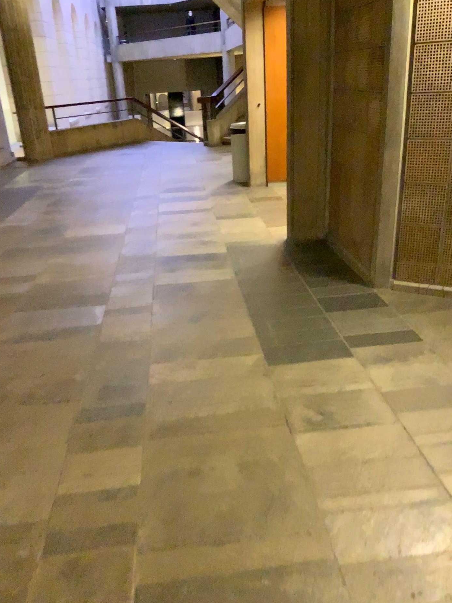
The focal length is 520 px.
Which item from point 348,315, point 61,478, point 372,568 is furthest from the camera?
point 348,315

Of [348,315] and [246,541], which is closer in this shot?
[246,541]

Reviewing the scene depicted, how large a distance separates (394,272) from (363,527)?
2.02 meters

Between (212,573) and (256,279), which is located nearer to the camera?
(212,573)

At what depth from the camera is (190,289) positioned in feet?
11.8

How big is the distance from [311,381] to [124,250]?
2493 millimetres

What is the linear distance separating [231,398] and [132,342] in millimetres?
797

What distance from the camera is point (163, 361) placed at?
2.70 meters

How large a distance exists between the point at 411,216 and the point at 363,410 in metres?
1.47

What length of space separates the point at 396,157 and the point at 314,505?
6.88 ft

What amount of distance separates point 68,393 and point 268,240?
252 cm

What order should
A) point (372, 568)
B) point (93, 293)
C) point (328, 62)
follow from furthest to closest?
1. point (328, 62)
2. point (93, 293)
3. point (372, 568)

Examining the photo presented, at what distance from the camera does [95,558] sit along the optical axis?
1611 mm

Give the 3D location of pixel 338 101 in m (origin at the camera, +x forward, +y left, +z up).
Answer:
(3.79, -0.83, 1.47)

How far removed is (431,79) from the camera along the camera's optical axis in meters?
2.83

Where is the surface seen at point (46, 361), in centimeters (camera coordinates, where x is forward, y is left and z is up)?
(277, 96, -32)

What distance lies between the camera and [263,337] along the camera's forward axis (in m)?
2.89

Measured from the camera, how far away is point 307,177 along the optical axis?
4239 millimetres

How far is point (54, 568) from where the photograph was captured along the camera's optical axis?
62.5 inches

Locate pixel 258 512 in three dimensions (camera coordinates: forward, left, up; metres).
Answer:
(1.76, -0.11, -0.71)

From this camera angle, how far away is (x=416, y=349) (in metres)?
2.68

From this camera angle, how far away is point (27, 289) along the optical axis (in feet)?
12.3
